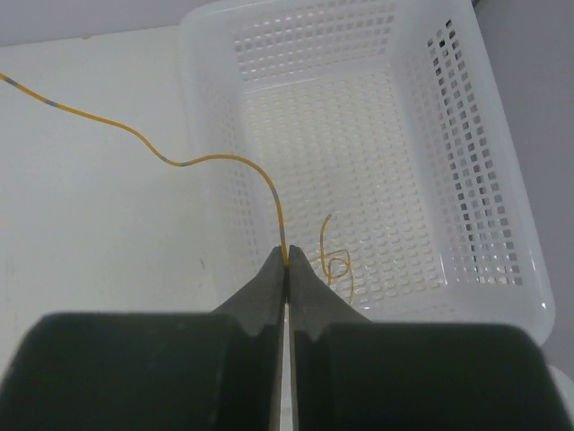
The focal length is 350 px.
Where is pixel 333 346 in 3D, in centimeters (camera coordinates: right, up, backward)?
(0.4, -1.2, -3.4)

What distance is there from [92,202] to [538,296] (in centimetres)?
45.5

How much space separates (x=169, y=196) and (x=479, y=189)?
326 mm

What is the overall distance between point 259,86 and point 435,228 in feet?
0.845

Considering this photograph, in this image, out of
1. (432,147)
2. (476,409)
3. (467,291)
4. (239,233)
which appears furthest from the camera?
(432,147)

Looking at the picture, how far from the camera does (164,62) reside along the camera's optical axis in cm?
41.7

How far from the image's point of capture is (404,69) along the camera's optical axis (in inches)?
15.75

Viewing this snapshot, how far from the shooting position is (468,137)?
345 millimetres

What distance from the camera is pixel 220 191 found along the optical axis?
302mm

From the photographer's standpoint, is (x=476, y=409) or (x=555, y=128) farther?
(x=555, y=128)

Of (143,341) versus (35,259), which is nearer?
(143,341)

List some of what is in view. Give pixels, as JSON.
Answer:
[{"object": "single yellow cable", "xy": [179, 163]}]

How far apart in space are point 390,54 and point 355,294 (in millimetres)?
275

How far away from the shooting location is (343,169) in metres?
0.400

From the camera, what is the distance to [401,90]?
40.8cm

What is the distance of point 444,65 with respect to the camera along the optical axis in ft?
1.157

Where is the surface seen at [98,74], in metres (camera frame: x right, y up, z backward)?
(-0.228, 0.174, -0.415)

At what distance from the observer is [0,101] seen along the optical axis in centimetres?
41.1
